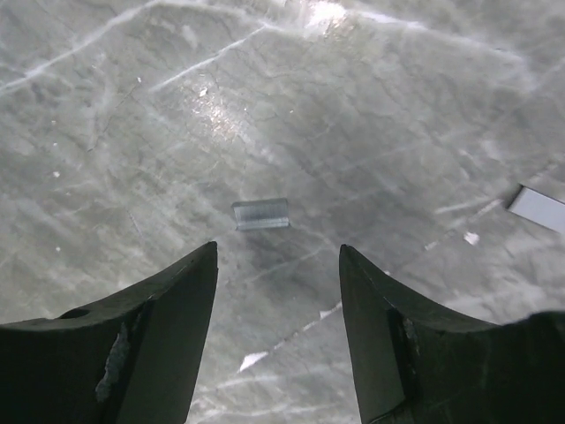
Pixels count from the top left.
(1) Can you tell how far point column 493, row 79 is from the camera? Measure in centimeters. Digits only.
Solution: 14.1
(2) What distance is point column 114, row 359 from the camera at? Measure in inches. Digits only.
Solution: 2.5
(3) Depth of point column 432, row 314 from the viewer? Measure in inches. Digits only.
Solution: 3.0
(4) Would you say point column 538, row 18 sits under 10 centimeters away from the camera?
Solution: no
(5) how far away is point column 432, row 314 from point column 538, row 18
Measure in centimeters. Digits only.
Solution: 12.8
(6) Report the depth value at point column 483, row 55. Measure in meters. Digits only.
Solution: 0.138
